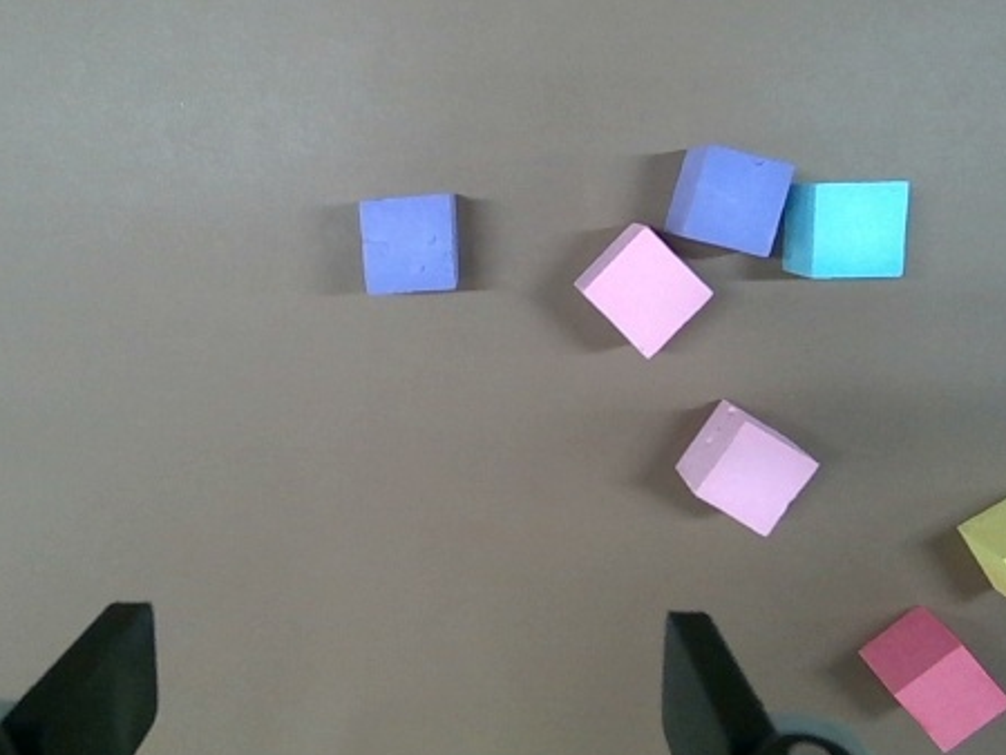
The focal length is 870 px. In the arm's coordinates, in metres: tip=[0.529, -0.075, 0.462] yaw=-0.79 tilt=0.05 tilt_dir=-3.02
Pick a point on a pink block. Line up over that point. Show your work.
Pink block: at (640, 284)
Where the gripper would land: (472, 331)
Gap right in the picture ~ 0.109 m
Gap up in the picture ~ 0.037 m
Picture right, in the arm's axes = (cos(yaw), sin(yaw)) = (cos(-0.79), sin(-0.79)) = (0.704, -0.710)
Picture up, in the arm's axes = (-sin(yaw), cos(yaw)) = (0.710, 0.704)
Move = gap right * picture right + gap up * picture up = 0.109 * (0.704, -0.710) + 0.037 * (0.710, 0.704) = (0.103, -0.051) m
Target = tip + move = (0.529, -0.075) + (0.103, -0.051) = (0.632, -0.126) m
Distance to move = sqrt(0.103**2 + (-0.051)**2) = 0.115 m
Already lined up (within 0.02 m)? 0.115 >= 0.02, so no
